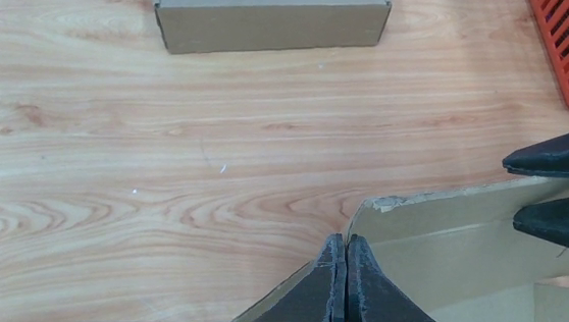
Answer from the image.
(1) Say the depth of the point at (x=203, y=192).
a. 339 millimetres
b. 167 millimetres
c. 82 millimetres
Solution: a
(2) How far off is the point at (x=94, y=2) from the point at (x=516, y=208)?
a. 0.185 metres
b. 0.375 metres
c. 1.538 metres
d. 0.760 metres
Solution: b
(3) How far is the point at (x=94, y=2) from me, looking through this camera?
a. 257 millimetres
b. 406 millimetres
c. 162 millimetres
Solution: b
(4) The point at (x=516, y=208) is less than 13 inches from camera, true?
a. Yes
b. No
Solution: a
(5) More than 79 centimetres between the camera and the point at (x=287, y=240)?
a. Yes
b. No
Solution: b
